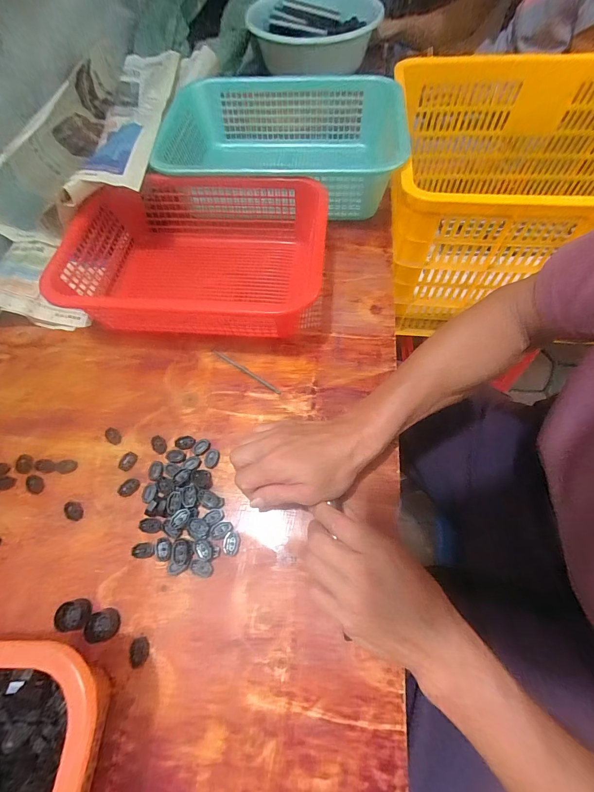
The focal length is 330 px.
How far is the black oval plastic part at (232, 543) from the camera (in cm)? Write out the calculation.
Opposite edges: (231, 531), (231, 556)
True size ≈ 2.6 cm
Size in the image = 556 − 531 = 25 px
Distance from the camera = focal length × true size ÷ size in the image = 330 × 2.6 ÷ 25 = 34.3 cm
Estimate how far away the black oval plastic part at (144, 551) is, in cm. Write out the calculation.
Opposite edges: (131, 551), (154, 551)
True size ≈ 2.4 cm
Size in the image = 154 − 131 = 23 px
Distance from the camera = focal length × true size ÷ size in the image = 330 × 2.4 ÷ 23 = 34.4 cm
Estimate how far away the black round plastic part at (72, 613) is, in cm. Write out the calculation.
Opposite edges: (54, 614), (91, 614)
True size ≈ 3.5 cm
Size in the image = 91 − 54 = 37 px
Distance from the camera = focal length × true size ÷ size in the image = 330 × 3.5 ÷ 37 = 31.2 cm
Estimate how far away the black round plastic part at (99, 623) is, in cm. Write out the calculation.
Opposite edges: (84, 626), (120, 626)
True size ≈ 3.3 cm
Size in the image = 120 − 84 = 36 px
Distance from the camera = focal length × true size ÷ size in the image = 330 × 3.3 ÷ 36 = 30.2 cm
